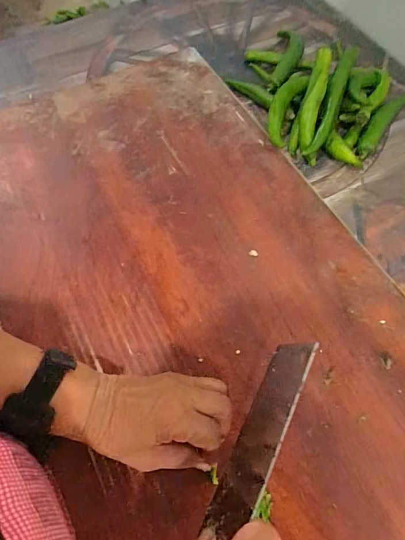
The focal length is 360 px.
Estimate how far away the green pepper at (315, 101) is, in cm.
50.3
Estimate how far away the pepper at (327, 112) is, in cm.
49.4
